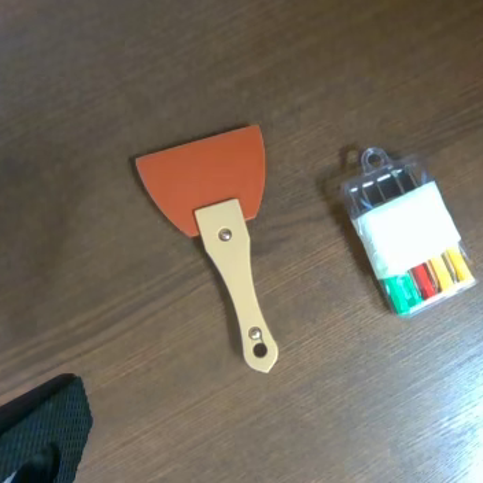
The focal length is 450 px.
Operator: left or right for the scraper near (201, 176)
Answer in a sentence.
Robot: I'd say left.
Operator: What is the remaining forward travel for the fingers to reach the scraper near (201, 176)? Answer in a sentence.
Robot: I'd say 10.1 inches.
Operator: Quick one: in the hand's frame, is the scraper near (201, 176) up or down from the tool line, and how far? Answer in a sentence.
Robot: It's 1.2 inches down.
